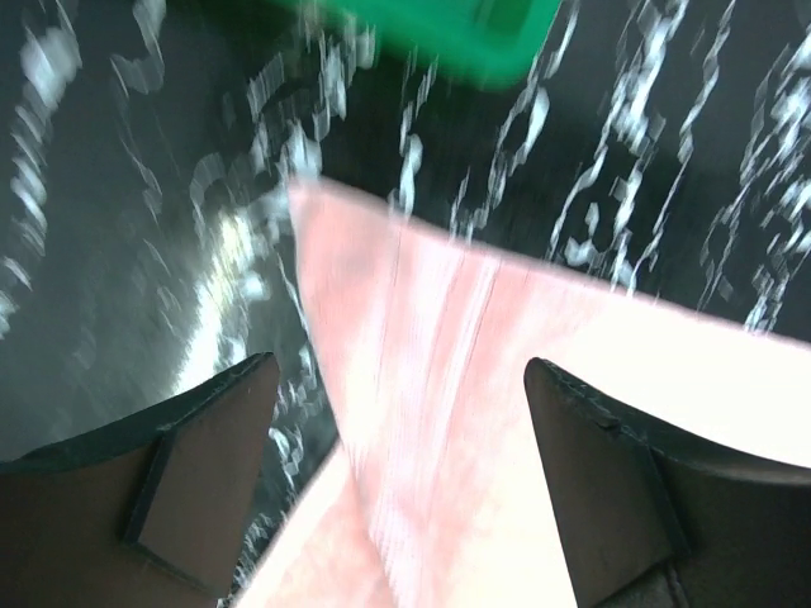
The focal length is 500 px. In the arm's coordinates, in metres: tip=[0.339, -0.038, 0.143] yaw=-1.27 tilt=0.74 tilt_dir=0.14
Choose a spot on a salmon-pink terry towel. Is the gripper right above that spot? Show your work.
Salmon-pink terry towel: at (426, 509)
Spot straight below the gripper: (370, 312)
Gap right in the image ≈ 0.034 m
Gap up in the image ≈ -0.123 m
Image right, in the arm's axes = (cos(yaw), sin(yaw)) = (cos(-1.27), sin(-1.27)) = (0.296, -0.955)
Image up, in the arm's axes = (-sin(yaw), cos(yaw)) = (0.955, 0.296)
Move = gap right × image right + gap up × image up = 0.034 × (0.296, -0.955) + (-0.123) × (0.955, 0.296) = (-0.107, -0.069) m
Goal = tip + move = (0.339, -0.038) + (-0.107, -0.069) = (0.232, -0.107) m
Distance to move = √((-0.107)² + (-0.069)²) = 0.127 m
Lined up (within 0.02 m)? 0.127 ≥ 0.02, so no
